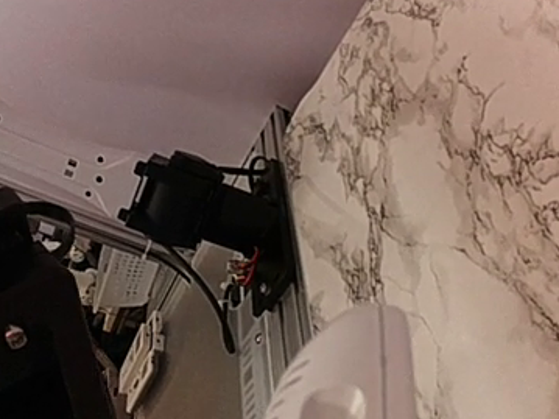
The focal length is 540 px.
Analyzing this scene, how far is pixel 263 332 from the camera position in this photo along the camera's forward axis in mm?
487

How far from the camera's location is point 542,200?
24.1 centimetres

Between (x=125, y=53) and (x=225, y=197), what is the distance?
28.1cm

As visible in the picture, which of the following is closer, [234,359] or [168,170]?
[168,170]

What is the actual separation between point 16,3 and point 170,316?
535 mm

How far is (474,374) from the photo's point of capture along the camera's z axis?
243mm

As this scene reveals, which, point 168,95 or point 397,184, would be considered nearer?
point 397,184

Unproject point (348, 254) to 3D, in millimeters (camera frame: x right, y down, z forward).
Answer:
(52, 34, 403)

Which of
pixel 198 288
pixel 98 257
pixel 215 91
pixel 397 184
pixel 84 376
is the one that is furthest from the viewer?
pixel 98 257

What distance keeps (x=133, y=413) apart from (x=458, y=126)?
73.4cm

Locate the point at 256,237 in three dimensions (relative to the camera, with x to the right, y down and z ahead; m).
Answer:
(-0.023, 0.028, 0.532)

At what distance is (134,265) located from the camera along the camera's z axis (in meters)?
1.025

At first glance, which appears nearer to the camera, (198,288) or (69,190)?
(69,190)

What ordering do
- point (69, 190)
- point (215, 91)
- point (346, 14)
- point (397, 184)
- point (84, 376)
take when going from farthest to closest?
point (215, 91), point (346, 14), point (69, 190), point (397, 184), point (84, 376)

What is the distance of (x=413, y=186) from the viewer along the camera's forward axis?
13.89 inches

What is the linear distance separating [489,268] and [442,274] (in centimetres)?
3.7

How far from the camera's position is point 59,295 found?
5.66 inches

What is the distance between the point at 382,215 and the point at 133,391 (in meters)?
0.635

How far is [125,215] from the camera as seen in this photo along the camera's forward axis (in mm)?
482

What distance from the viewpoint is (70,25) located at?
0.633 m

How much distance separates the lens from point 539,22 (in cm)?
28.0

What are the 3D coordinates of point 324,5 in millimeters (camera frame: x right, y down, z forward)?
(55, -254, 634)

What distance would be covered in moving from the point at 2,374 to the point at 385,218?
0.949 ft
